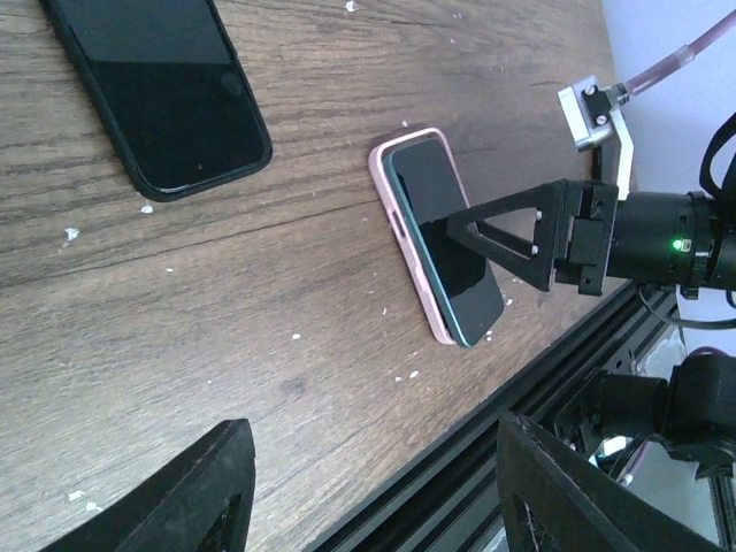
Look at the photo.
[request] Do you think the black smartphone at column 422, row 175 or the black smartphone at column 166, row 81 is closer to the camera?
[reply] the black smartphone at column 166, row 81
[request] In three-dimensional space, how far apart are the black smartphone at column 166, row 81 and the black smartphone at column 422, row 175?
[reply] 6.7 inches
